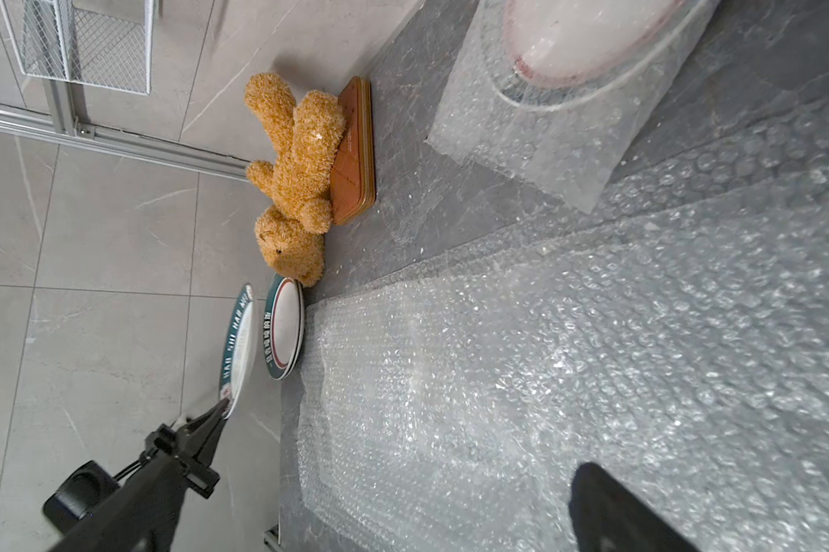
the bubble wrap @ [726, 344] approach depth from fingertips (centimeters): 11.1
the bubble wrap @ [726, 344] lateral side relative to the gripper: right
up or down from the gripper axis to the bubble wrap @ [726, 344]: down
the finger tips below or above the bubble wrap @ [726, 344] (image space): below
